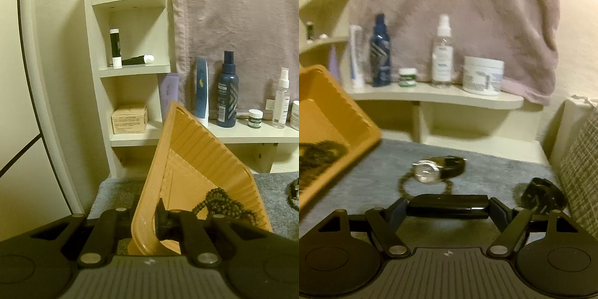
Question: Could you check if the orange tray at column 194, row 168 is closer to the camera than 20 centimetres? Yes or no?
Answer: No.

Question: I need the actual distance from the orange tray at column 194, row 168 to the mauve towel at column 248, row 42, not the on-screen one. Use cm. Round it. Spell it out.
Answer: Twenty-eight centimetres.

Question: Is it the spot at column 262, row 101 or the mauve towel at column 248, row 42 that's farther from the camera?
Answer: The spot at column 262, row 101.

Question: Which is closest to the camera between the spot at column 151, row 280 and the spot at column 297, row 82?
Answer: The spot at column 151, row 280.

Question: What's the distance from my viewpoint to the spot at column 208, row 104, in cm? Round it. Spell it out.
Answer: Thirty-nine centimetres.

Question: Range to the spot at column 40, row 10, in cm? Round it. Spell it out.
Answer: Thirty-two centimetres.

